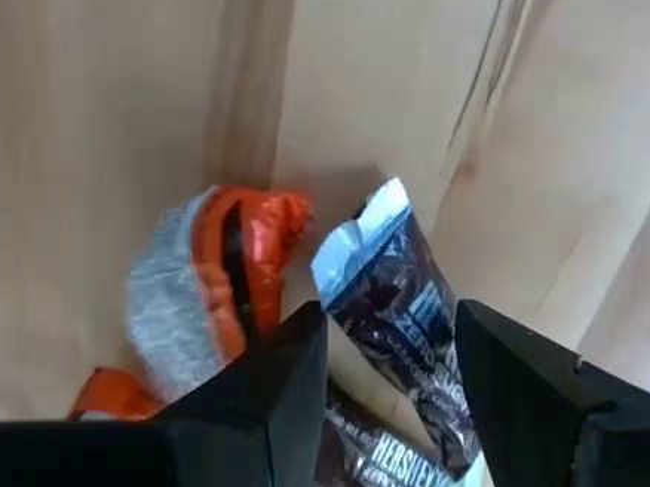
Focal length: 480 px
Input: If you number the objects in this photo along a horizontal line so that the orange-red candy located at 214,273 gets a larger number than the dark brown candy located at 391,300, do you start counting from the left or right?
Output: right
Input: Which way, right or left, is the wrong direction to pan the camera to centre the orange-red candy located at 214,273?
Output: right
